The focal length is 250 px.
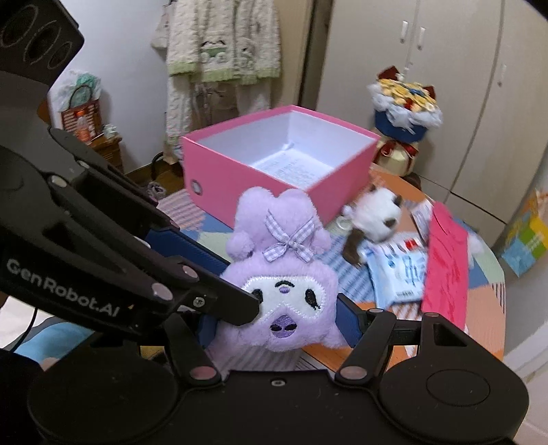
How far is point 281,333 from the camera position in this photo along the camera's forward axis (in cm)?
13.8

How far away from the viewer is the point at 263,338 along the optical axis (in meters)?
0.133

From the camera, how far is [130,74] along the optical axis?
42.09 inches

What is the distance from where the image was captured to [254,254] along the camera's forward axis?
0.141 meters

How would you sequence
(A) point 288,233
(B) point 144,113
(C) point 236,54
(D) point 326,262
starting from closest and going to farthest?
(A) point 288,233 → (D) point 326,262 → (C) point 236,54 → (B) point 144,113

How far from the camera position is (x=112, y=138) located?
94.5 centimetres

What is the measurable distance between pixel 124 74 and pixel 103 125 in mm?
345

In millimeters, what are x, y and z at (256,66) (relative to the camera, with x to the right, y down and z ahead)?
(-97, -839, 1011)

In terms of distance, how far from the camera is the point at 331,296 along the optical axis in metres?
0.137

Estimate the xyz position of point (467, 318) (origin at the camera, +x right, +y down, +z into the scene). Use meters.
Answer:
(0.279, 0.112, 0.284)

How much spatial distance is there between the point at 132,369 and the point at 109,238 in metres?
0.038

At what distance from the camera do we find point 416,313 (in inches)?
11.28

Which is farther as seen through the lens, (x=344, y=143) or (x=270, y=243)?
(x=344, y=143)

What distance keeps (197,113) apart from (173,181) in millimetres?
487

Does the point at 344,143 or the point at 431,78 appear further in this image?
the point at 431,78

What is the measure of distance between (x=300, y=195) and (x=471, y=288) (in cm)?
37.0

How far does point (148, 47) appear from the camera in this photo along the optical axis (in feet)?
3.401

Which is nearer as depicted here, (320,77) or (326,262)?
(326,262)

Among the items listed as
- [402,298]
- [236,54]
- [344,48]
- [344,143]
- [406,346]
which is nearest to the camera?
[406,346]

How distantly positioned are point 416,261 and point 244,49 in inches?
45.07

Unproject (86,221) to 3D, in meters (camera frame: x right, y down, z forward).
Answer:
(-0.057, -0.006, 0.061)

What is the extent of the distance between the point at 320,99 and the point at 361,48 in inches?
12.63

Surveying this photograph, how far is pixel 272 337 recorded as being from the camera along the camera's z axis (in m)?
0.136
